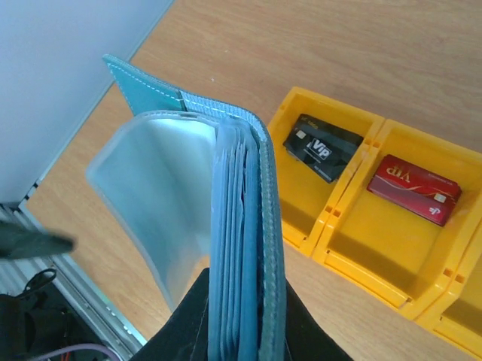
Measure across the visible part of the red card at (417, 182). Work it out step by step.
Actual size ≈ 5.4 cm
Edges: (405, 208), (424, 169)
Size in the image = sqrt((424 - 405)^2 + (208 - 169)^2) = 43 px
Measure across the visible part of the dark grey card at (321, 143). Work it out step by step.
Actual size ≈ 6.3 cm
Edges: (308, 166), (332, 126)
Size in the image = sqrt((332 - 308)^2 + (166 - 126)^2) = 47 px
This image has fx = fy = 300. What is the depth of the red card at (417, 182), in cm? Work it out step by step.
Depth = focal length * actual size / size in the image = 300 * 5.4 / 43 = 37.7 cm
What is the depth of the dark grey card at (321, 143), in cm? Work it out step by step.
Depth = focal length * actual size / size in the image = 300 * 6.3 / 47 = 40.2 cm
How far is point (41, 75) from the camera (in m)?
0.548
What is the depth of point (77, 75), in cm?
60.0
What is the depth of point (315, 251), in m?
0.344
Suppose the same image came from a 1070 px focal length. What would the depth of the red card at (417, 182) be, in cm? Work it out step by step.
Depth = focal length * actual size / size in the image = 1070 * 5.4 / 43 = 134.4 cm
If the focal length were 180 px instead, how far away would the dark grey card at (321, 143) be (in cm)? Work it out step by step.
Depth = focal length * actual size / size in the image = 180 * 6.3 / 47 = 24.1 cm
